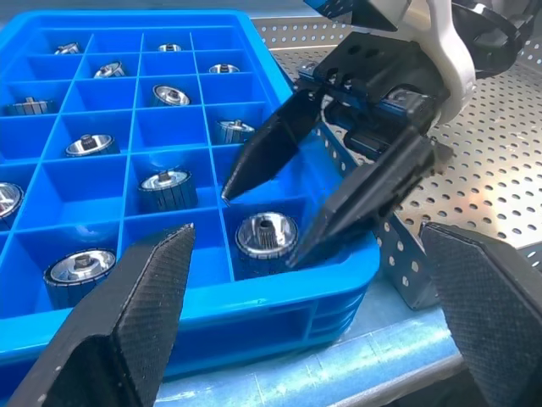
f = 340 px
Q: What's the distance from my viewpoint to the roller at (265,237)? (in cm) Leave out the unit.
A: 17.7
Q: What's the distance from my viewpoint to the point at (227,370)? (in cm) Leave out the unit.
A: 15.8
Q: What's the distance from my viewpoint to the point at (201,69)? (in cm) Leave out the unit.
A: 33.6
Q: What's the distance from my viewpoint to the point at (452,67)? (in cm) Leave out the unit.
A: 14.0
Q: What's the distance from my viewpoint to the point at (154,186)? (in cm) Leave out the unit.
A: 20.5
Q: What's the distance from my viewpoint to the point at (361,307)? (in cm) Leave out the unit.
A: 19.1
